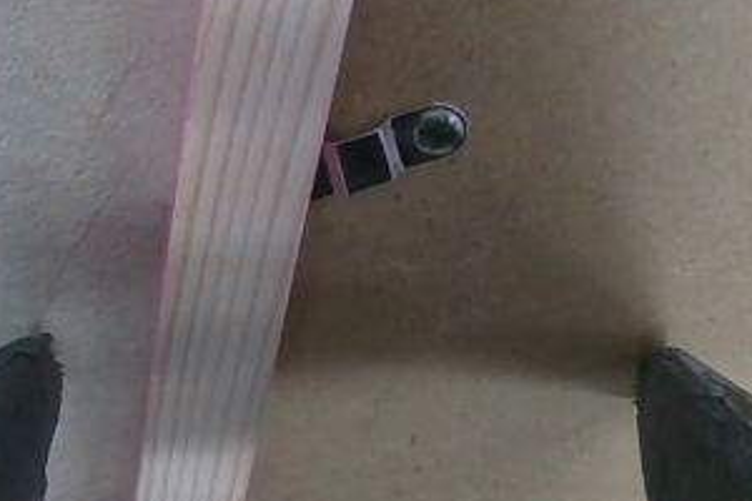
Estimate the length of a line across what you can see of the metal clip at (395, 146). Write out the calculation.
Actual size ≈ 2.0 cm
Edge pixels: (313, 180), (464, 119)
Size in pixels = √((464 - 313)² + (180 - 119)²) = 163 px
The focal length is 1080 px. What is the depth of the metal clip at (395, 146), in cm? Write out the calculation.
Depth = focal length × actual size / size in pixels = 1080 × 2.0 / 163 = 13.3 cm
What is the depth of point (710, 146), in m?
0.14
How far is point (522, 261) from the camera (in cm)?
14.6
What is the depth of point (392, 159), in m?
0.13
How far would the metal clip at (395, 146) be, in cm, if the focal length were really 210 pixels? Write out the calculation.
Depth = focal length × actual size / size in pixels = 210 × 2.0 / 163 = 2.6 cm
